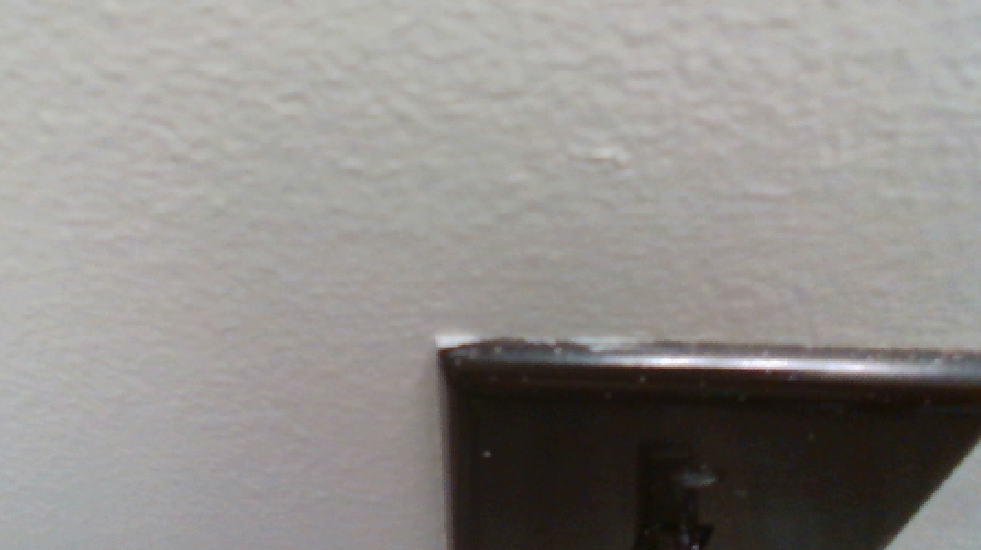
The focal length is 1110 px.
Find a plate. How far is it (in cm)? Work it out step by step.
Location: (582, 499)
Opposite edges: (448, 488), (923, 504)
Size in the image = √((923 − 448)² + (504 − 488)²) = 475 px
Real size ≈ 6.7 cm
Depth = focal length × real size ÷ size in the image = 1110 × 6.7 ÷ 475 = 15.7 cm
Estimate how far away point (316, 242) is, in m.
0.119
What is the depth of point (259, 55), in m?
0.096
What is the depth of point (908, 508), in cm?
15.9
